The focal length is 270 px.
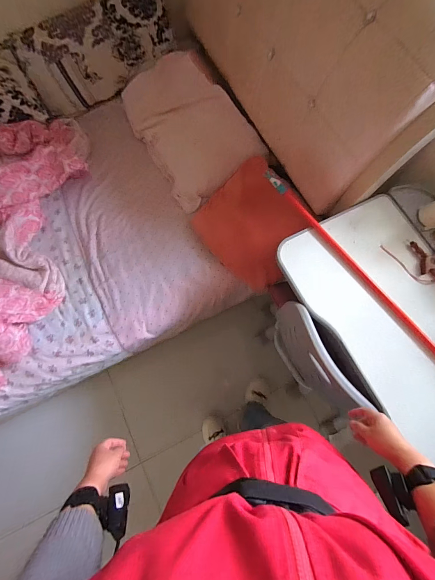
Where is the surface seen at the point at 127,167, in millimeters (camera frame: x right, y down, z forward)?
(-354, -483, 1081)

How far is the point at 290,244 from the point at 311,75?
0.440 metres

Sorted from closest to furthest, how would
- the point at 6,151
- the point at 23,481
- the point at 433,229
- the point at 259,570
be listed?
the point at 259,570 → the point at 433,229 → the point at 6,151 → the point at 23,481

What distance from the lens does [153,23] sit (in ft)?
3.514

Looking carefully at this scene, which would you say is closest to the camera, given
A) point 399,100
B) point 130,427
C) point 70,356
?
point 399,100

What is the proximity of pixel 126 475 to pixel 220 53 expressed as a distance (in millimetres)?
1769

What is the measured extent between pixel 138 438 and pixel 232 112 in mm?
1460

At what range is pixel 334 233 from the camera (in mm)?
788

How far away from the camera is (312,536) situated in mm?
209

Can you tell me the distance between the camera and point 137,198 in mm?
1056

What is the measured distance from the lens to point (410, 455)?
43.5cm

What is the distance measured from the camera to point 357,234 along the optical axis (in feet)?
2.560

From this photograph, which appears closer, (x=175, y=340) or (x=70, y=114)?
(x=70, y=114)

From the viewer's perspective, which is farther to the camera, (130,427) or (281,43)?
(130,427)

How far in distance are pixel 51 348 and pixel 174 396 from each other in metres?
0.756

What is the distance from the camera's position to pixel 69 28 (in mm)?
1003

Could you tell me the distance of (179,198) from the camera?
3.409 ft

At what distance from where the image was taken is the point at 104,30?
1.018 metres

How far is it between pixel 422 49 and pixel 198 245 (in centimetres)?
71.3

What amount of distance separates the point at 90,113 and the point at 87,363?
100.2 cm

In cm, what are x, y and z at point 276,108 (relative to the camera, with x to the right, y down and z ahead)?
(18.4, -56.5, 85.1)

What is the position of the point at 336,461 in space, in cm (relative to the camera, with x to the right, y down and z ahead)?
(18.0, 26.0, 41.5)

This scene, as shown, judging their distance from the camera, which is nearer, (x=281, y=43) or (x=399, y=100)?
(x=399, y=100)
